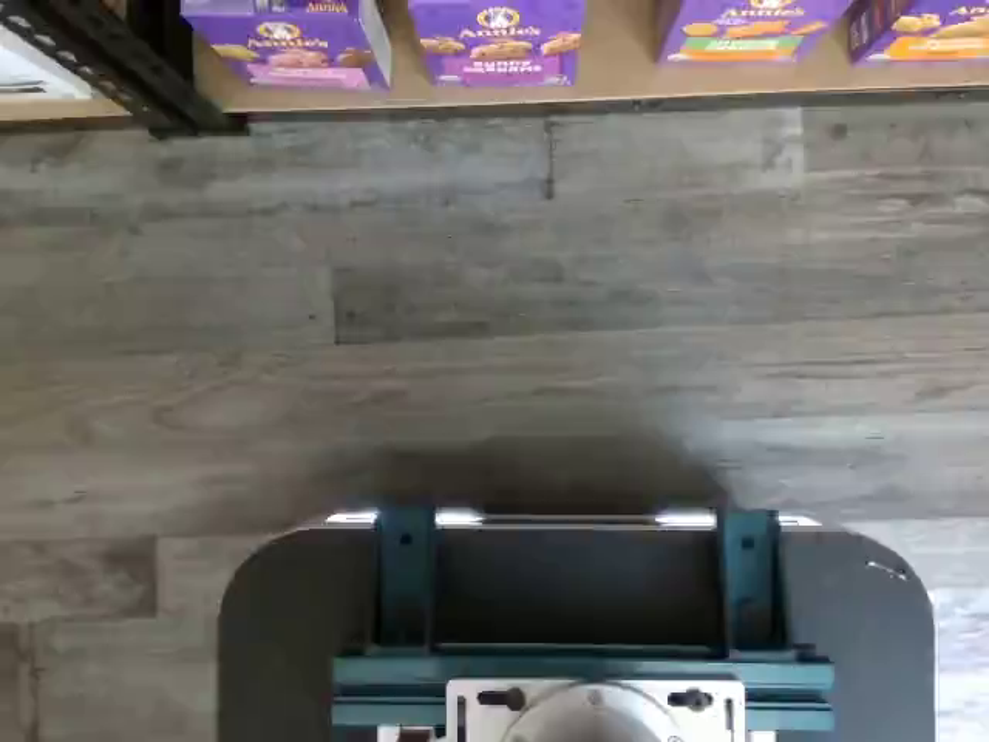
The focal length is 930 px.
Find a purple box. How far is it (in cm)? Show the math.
Pixel: (280, 42)
Edges: (210, 44), (388, 44)
Size in the image = 388 - 210 = 178 px
Physical size: about 15.5 cm
Distance from the camera = focal length * physical size / size in the image = 930 * 15.5 / 178 = 81.0 cm
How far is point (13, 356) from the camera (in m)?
0.999
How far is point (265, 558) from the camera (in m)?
0.648
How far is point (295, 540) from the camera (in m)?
0.647
